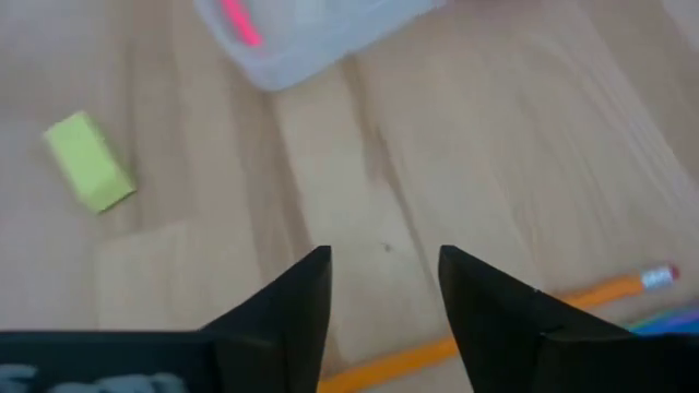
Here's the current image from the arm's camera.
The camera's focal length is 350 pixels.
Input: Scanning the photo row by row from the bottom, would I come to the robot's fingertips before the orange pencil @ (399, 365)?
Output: No
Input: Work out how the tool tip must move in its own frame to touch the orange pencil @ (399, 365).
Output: Right: 8 mm, then down: 56 mm, then forward: 12 mm
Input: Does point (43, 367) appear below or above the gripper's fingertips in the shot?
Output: Below
